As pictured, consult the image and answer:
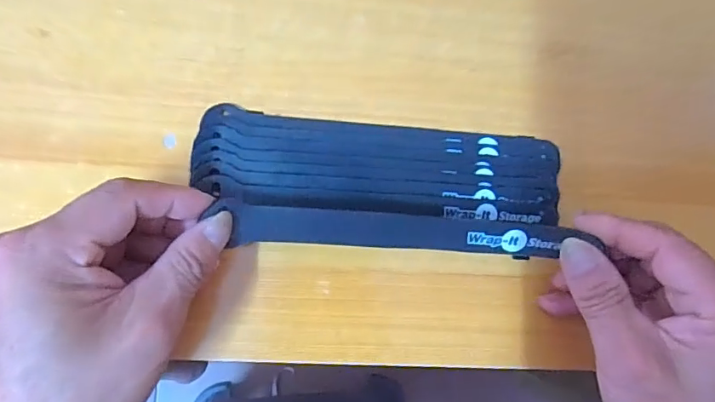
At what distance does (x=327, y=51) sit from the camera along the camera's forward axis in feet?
0.921

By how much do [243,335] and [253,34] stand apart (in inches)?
6.52

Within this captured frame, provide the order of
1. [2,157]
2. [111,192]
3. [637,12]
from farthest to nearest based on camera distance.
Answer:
[637,12] → [2,157] → [111,192]

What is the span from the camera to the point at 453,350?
0.276 m

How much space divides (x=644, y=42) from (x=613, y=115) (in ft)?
0.260

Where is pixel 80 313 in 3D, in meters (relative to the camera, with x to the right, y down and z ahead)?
(-0.102, 0.041, 0.182)

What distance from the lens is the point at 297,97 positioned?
0.276m

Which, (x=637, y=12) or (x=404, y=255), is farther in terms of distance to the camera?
(x=637, y=12)

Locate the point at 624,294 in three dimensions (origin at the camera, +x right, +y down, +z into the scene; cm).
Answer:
(12.5, 4.4, 23.2)

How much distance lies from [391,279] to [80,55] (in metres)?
0.207

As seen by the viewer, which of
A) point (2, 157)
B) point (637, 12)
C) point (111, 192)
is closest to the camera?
point (111, 192)

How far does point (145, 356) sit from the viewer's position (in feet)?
0.639

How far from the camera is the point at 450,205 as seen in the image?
0.274 meters

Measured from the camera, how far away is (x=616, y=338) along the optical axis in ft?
0.736

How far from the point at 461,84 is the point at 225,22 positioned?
0.139m

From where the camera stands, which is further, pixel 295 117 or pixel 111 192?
pixel 295 117

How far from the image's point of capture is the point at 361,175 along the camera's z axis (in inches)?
10.67

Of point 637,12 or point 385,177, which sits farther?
point 637,12

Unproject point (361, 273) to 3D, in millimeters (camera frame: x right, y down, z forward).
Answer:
(2, 40, 274)

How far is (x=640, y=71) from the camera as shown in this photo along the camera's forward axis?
1.606 feet

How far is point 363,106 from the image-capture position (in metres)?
0.279

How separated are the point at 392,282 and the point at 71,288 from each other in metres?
0.157

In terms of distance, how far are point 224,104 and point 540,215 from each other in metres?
0.186
